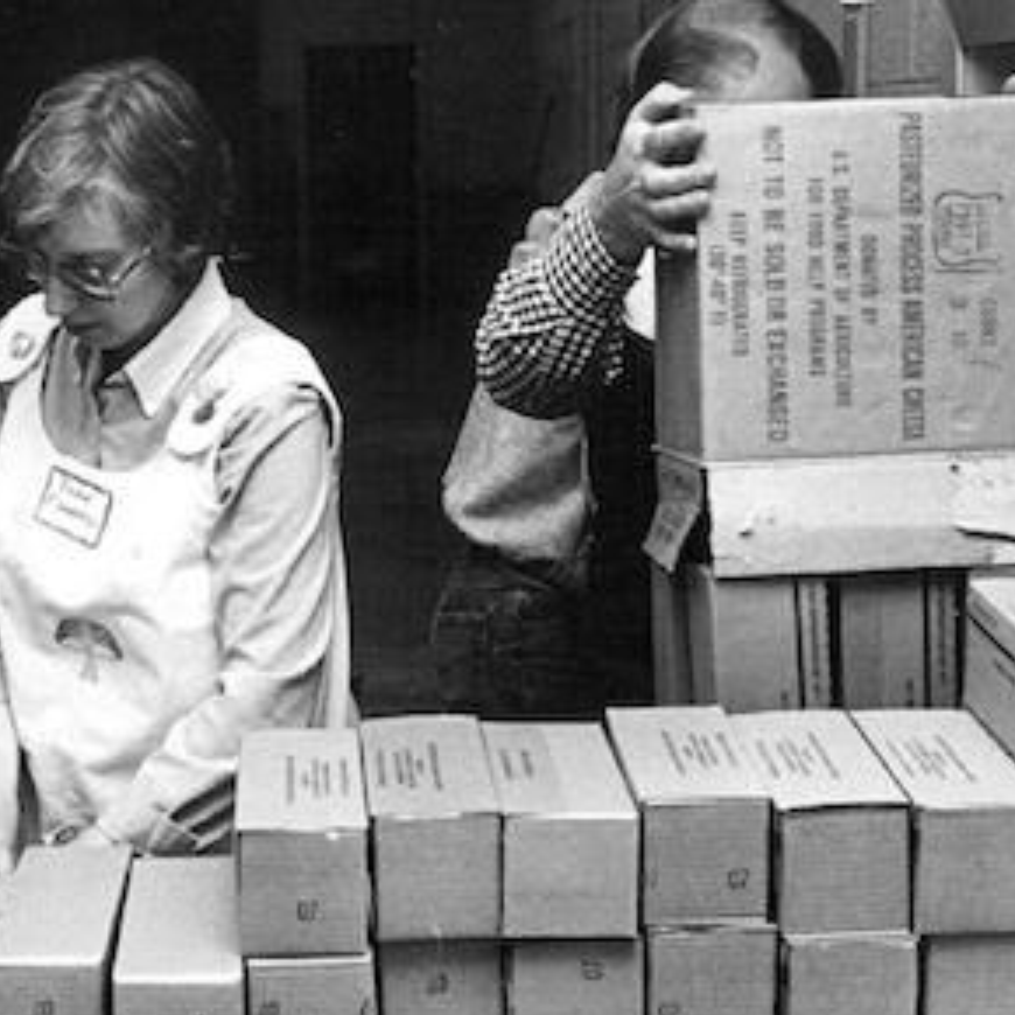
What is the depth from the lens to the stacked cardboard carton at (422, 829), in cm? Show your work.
Edges: (426, 716), (442, 941)
Physical size parallel to the image plane ~ 17.6 cm
Size in pixels = sqrt((442 - 426)**2 + (941 - 716)**2) = 226 px
Focal length ~ 2360 px
Depth = focal length * physical size / size in pixels = 2360 * 17.6 / 226 = 183.8 cm
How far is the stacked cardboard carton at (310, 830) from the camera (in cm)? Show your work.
Edges: (297, 729), (305, 957)
Physical size parallel to the image plane ~ 17.7 cm
Size in pixels = sqrt((305 - 297)**2 + (957 - 729)**2) = 228 px
Depth = focal length * physical size / size in pixels = 2360 * 17.7 / 228 = 183.2 cm
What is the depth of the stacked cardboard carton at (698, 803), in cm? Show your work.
Edges: (677, 706), (717, 924)
Physical size parallel to the image plane ~ 17.4 cm
Size in pixels = sqrt((717 - 677)**2 + (924 - 706)**2) = 222 px
Depth = focal length * physical size / size in pixels = 2360 * 17.4 / 222 = 185.0 cm
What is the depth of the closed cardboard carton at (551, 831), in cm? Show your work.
Edges: (555, 723), (576, 940)
Physical size parallel to the image plane ~ 17.0 cm
Size in pixels = sqrt((576 - 555)**2 + (940 - 723)**2) = 218 px
Depth = focal length * physical size / size in pixels = 2360 * 17.0 / 218 = 184.0 cm
